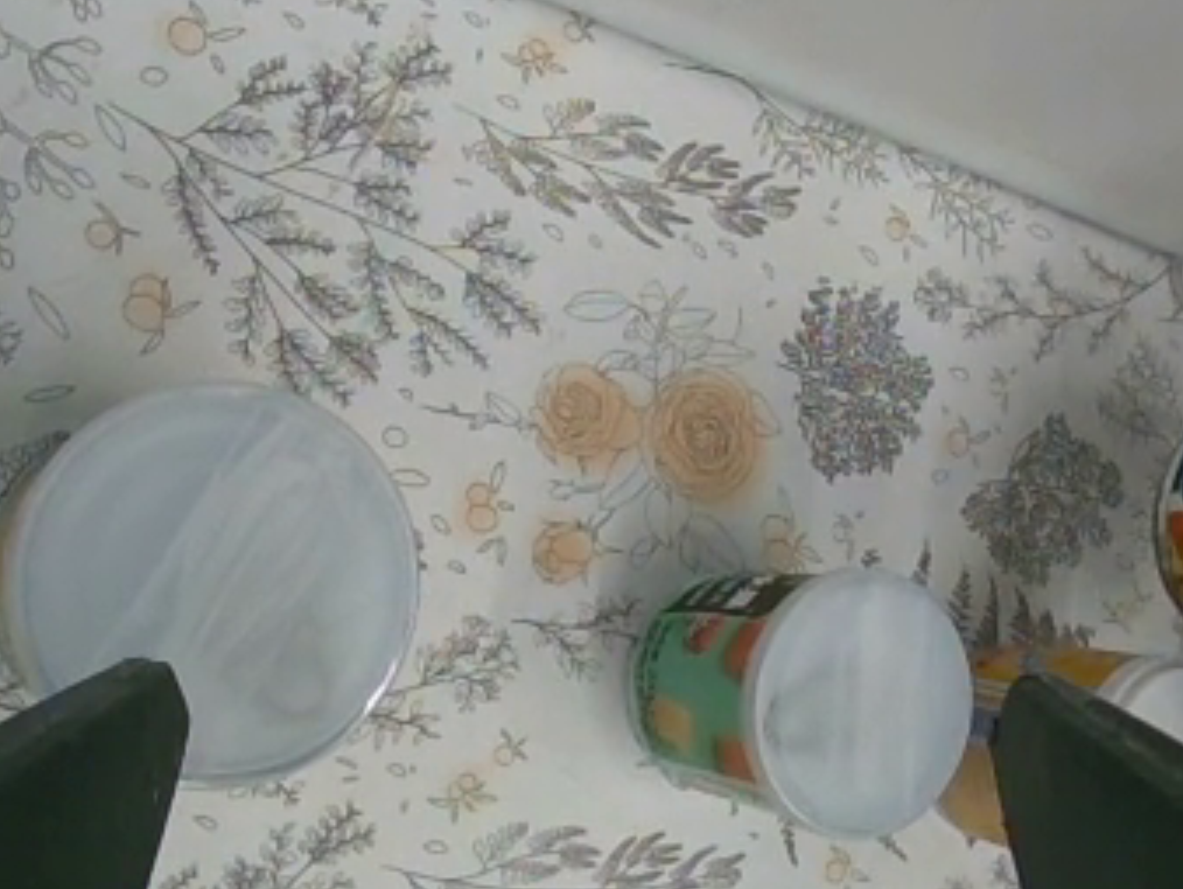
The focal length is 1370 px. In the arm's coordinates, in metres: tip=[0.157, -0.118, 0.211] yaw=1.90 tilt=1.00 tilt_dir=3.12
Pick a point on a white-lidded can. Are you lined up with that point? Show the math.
White-lidded can: pixel (215, 533)
Where the gripper would land if lowered straight down: (277, 652)
Offset right in the picture ≈ -0.013 m
Offset up in the picture ≈ 0.021 m
Picture right, in the arm's axes = (cos(yaw), sin(yaw)) = (cos(1.90), sin(1.90)) = (-0.323, 0.946)
Picture up, in the arm's axes = (-sin(yaw), cos(yaw)) = (-0.946, -0.323)
Move = offset right × picture right + offset up × picture up = -0.013 × (-0.323, 0.946) + 0.021 × (-0.946, -0.323) = (-0.016, -0.019) m
New position = tip + move = (0.157, -0.118) + (-0.016, -0.019) = (0.141, -0.137) m
Length of the move = √((-0.016)² + (-0.019)²) = 0.025 m
Lined up (within 0.02 m)? 0.025 ≥ 0.02, so no
